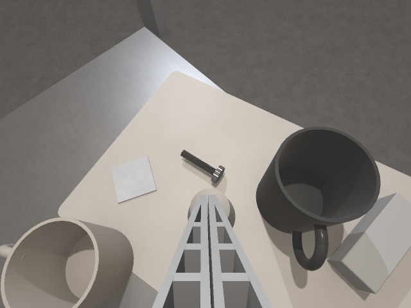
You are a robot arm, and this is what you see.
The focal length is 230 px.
Could you check which is nearer to the camera, the block at (x=376, y=245) or the mug at (x=318, y=186)?
A) the mug
B) the block
Answer: B) the block
Where along the depth axis is the bolt at (x=202, y=164), counting from the camera?
A) 0.3 m
B) 0.2 m
Answer: A) 0.3 m
Now find how far the tile at (x=133, y=179) is from the block at (x=376, y=245).
A) 0.6 m
B) 0.1 m
C) 0.3 m
Answer: C) 0.3 m
The tile at (x=133, y=179) is how far from the camera?
A) 1.6 m
B) 0.3 m
C) 0.5 m
D) 0.9 m
Answer: B) 0.3 m
